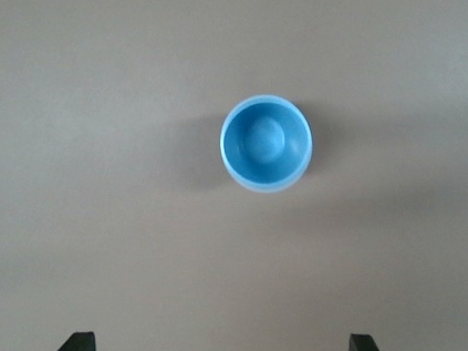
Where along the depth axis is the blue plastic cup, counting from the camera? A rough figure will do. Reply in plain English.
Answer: By my estimate, the blue plastic cup is 46 centimeters from the camera.
